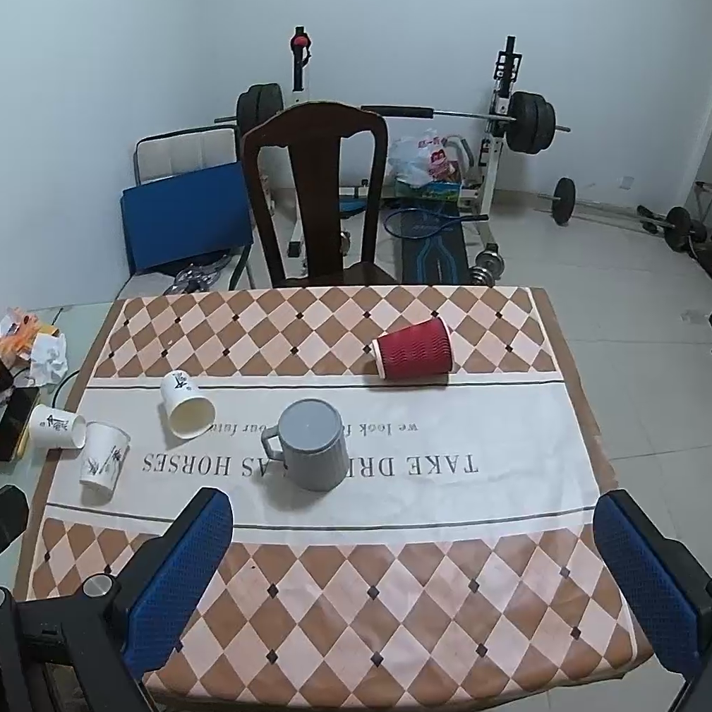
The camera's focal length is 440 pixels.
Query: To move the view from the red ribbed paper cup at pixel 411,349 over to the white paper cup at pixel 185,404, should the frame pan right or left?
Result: Left.
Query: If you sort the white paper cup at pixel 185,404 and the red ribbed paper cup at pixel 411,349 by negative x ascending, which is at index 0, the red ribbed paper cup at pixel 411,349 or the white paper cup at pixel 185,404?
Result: The red ribbed paper cup.
